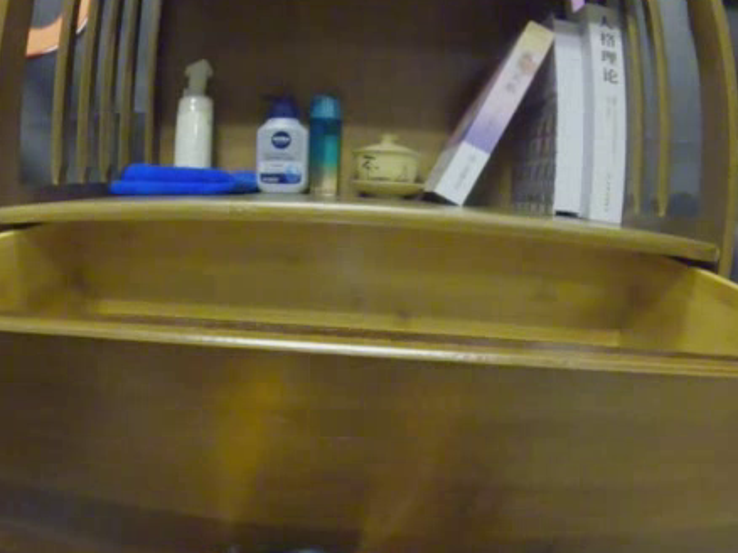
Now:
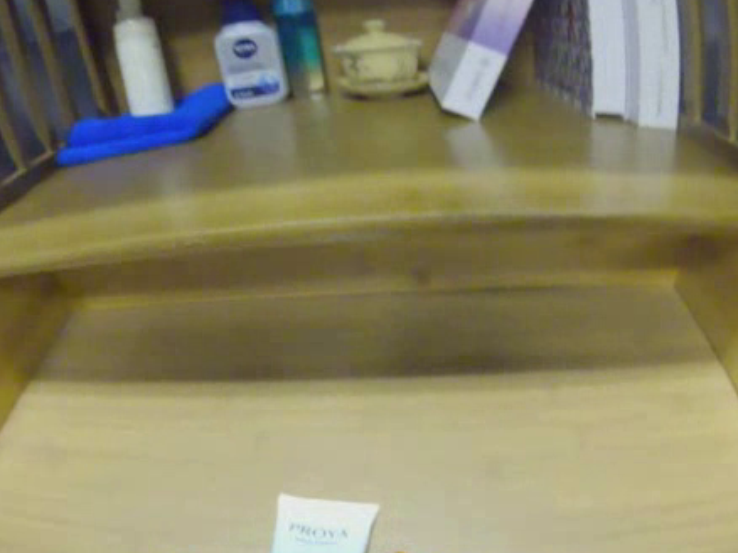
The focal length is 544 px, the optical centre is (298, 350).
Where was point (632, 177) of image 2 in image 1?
[576, 222]
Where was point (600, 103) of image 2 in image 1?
[559, 203]
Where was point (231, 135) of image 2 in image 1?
[257, 198]
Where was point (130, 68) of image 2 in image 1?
[183, 137]
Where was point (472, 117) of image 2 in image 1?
[456, 202]
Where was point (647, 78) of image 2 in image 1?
[598, 178]
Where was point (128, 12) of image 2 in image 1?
[194, 91]
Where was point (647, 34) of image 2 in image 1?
[601, 142]
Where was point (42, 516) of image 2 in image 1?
hidden
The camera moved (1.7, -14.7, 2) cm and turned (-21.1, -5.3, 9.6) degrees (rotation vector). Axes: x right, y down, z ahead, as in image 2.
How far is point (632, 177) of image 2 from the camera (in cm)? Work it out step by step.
Match in image 1: (576, 222)
Lens distortion: too large to triangulate
Depth ≈ 24.4 cm
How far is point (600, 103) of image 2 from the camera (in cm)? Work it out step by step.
Match in image 1: (559, 203)
Lens distortion: too large to triangulate
Depth ≈ 32.9 cm
